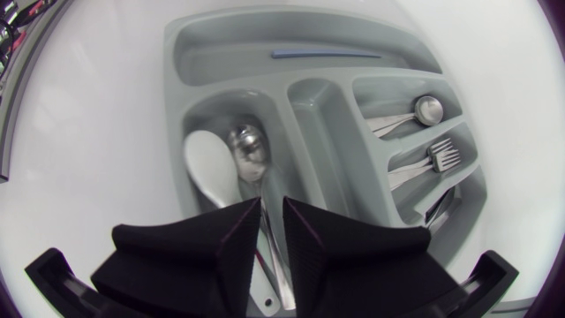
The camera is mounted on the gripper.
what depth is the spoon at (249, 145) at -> About 4.8 inches
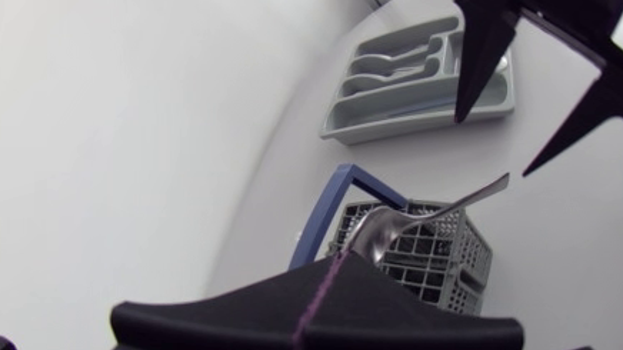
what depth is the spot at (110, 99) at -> About 24.1 inches
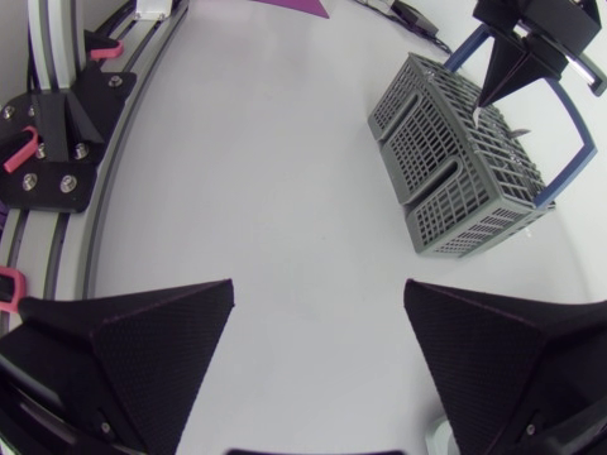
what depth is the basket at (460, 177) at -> About 8.6 inches
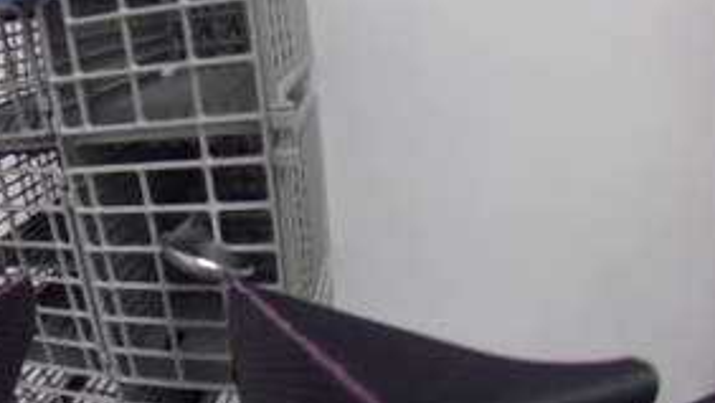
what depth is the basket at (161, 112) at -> About 6.5 inches
